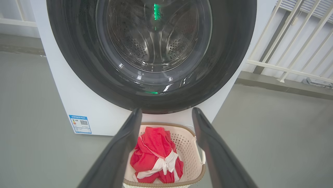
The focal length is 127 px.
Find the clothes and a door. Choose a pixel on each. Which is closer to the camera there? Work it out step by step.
Clothes: pixel (153, 154), depth ≈ 40.3 cm
Door: pixel (221, 52), depth ≈ 34.4 cm
Comparison: 34.4 < 40.3
Answer: door
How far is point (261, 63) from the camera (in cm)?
138.8
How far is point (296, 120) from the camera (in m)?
0.973
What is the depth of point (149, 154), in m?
0.414
